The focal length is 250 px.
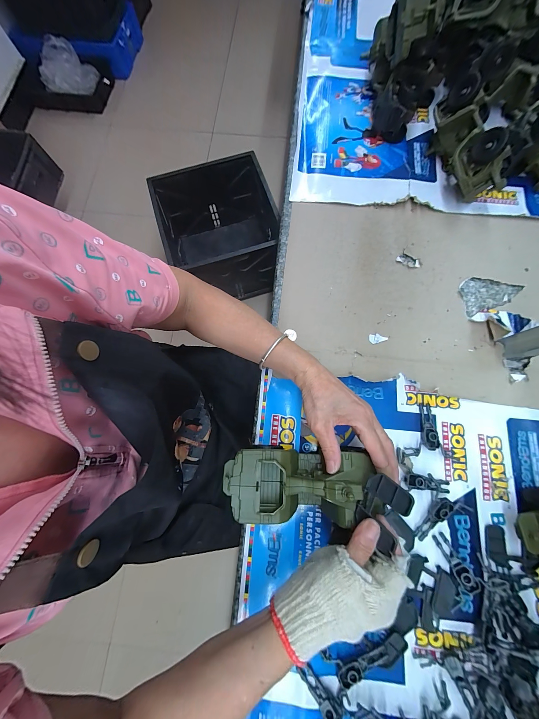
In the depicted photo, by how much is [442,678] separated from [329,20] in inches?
46.42

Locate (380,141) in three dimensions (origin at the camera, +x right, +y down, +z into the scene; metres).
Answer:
(0.215, -0.421, 0.478)

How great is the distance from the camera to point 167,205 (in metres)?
1.038

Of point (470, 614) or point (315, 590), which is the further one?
point (470, 614)

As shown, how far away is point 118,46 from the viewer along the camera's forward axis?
4.180ft

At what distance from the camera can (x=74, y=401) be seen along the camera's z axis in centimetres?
19.1

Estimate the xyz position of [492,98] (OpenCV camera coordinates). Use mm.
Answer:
(393, -462, 437)

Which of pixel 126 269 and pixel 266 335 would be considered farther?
pixel 266 335

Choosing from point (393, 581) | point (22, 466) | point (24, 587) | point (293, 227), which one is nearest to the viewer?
point (24, 587)

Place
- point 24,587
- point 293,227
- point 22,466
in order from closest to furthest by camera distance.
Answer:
point 24,587, point 22,466, point 293,227

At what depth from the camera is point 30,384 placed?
0.148 m

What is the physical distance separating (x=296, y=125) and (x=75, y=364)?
59.1cm

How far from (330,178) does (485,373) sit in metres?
0.422

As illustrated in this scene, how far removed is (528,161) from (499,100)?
156 mm

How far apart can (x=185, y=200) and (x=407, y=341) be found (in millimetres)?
1107

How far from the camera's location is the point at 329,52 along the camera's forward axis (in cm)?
54.7

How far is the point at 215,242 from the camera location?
1179mm

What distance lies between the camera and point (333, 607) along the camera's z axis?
218 millimetres

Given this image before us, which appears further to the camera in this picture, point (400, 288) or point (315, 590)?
point (400, 288)

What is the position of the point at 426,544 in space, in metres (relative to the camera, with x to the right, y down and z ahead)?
(0.203, 0.240, 0.320)

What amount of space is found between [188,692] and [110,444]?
0.739 ft

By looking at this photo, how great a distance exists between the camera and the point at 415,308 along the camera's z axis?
401mm

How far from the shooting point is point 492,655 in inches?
11.31
